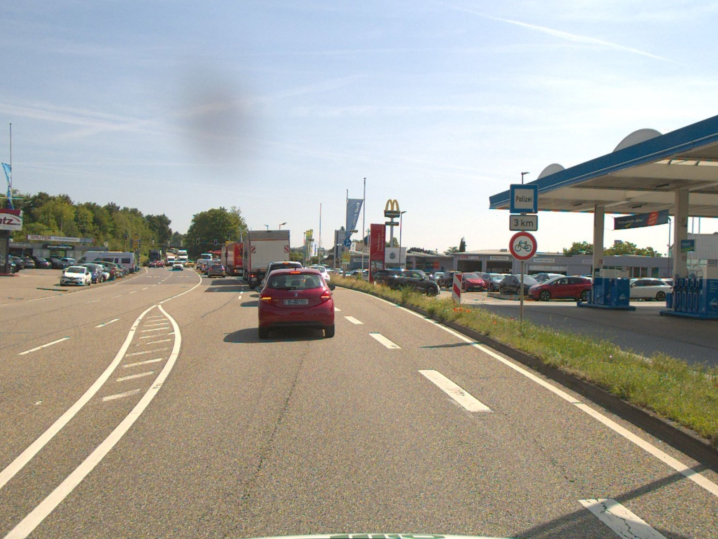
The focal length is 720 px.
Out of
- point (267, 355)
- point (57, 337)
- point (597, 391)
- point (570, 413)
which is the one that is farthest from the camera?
point (57, 337)

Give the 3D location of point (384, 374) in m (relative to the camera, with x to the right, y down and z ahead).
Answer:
(0.36, 1.42, 10.27)

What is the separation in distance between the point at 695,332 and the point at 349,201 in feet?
142

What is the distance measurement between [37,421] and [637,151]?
2112 cm

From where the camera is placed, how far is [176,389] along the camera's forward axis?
9192 millimetres

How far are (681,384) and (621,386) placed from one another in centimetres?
69

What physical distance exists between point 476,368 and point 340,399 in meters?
3.29

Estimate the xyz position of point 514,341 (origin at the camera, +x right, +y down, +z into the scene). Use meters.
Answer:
(2.75, 1.21, 12.88)

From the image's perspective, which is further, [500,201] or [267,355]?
[500,201]

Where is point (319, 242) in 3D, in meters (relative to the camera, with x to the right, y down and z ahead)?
(-4.27, -2.76, 78.09)

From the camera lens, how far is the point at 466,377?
9921 mm

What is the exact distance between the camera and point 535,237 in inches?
610

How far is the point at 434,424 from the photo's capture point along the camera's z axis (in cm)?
709

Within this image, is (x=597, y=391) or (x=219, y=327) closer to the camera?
(x=597, y=391)

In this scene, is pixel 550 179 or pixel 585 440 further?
pixel 550 179

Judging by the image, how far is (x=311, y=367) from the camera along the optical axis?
1106cm

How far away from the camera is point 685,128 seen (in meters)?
20.8

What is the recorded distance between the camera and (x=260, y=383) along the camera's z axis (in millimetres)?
9725

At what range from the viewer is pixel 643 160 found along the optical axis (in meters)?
23.3

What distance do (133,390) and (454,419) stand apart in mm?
4317

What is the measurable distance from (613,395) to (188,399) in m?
4.81

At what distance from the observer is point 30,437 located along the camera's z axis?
21.9 feet

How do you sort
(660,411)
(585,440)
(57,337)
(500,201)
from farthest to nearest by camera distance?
(500,201), (57,337), (660,411), (585,440)
